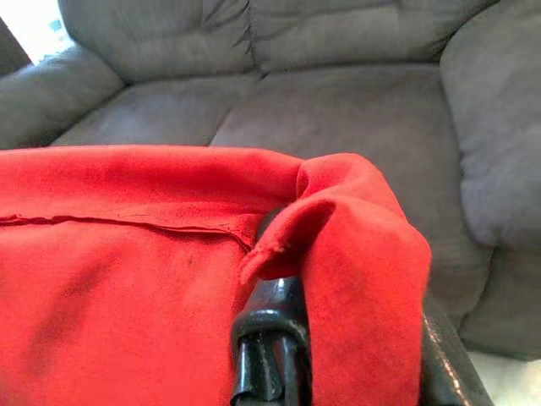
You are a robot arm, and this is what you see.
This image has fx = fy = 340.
Point (96, 295) is at a depth of 10 cm.
Point (133, 283) lies at roughly 10 cm from the camera.
Relative to the camera, point (206, 331) sits at a depth of 8 cm.
The distance from the camera to point (99, 228) is 11 cm.
Between point (172, 324) and point (124, 65), the one closer to the camera is point (172, 324).
The picture puts point (83, 241) at a depth of 10 cm.
The direct distance between point (133, 283) and point (99, 228) works out to 2 cm.
Point (83, 241) lies at a distance from point (172, 324) of about 4 cm.
